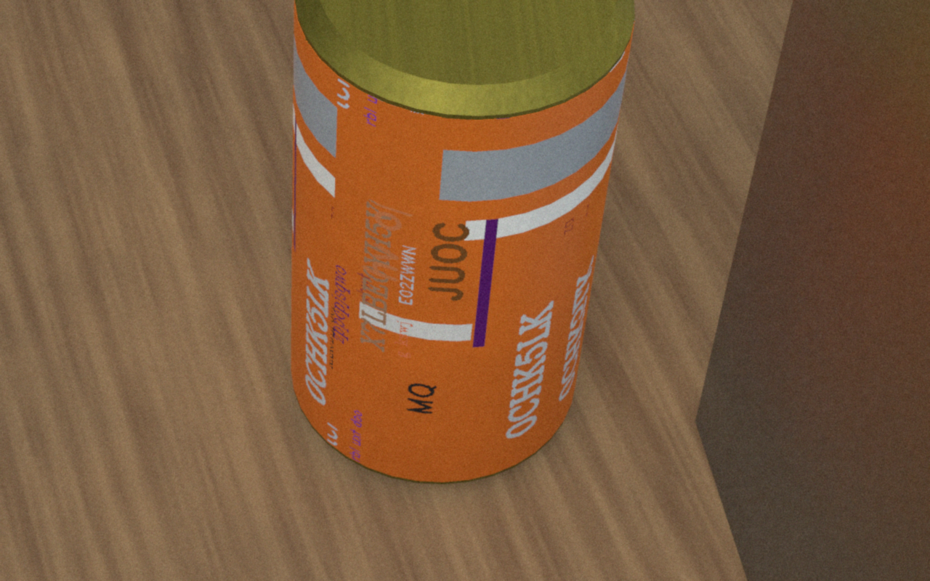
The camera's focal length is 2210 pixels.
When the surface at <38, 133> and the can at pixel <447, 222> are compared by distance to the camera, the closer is the can at pixel <447, 222>.
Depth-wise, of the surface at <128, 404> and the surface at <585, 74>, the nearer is the surface at <585, 74>.
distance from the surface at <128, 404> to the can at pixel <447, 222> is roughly 11.4 centimetres
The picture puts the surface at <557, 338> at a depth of 47.0 centimetres.
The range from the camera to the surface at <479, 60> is 40.9 centimetres.
